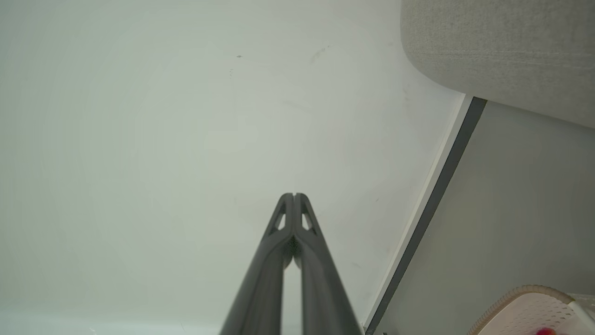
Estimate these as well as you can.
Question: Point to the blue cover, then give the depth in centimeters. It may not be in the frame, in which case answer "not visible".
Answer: not visible

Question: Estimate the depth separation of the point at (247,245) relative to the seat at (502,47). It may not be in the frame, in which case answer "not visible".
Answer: The offset in depth of the point at (247,245) relative to the seat at (502,47) is 53.9 cm.

